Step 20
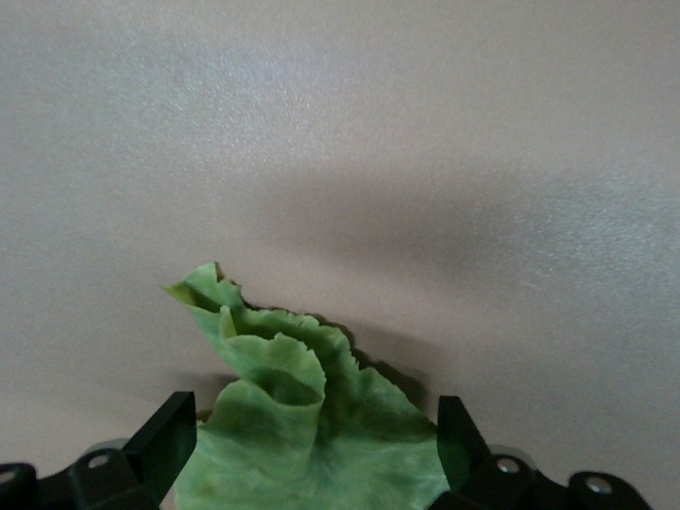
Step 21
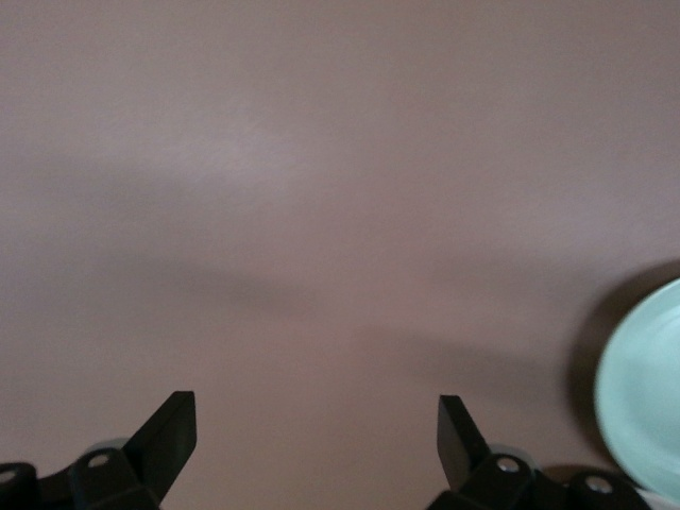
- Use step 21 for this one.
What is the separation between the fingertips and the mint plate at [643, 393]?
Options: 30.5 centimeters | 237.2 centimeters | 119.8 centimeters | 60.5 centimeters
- 30.5 centimeters
